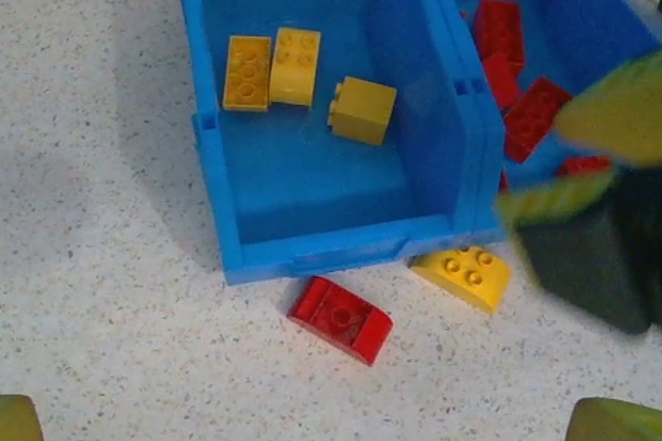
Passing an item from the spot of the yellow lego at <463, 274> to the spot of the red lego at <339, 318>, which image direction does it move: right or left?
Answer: left
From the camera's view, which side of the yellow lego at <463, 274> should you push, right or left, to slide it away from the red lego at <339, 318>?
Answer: left
